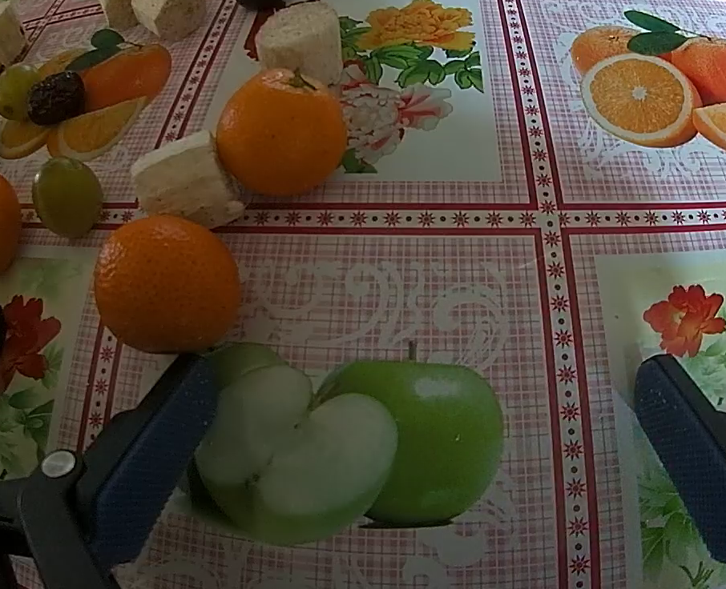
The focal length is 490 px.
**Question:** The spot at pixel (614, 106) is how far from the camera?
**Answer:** 13.9cm

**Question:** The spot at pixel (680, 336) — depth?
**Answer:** 10.8cm

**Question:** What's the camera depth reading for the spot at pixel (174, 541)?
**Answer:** 10.3cm

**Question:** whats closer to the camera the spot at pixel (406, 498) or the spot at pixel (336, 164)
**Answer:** the spot at pixel (406, 498)

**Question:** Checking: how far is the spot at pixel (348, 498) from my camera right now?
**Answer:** 10.5cm

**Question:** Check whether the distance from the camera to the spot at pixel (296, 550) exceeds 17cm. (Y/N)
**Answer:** N

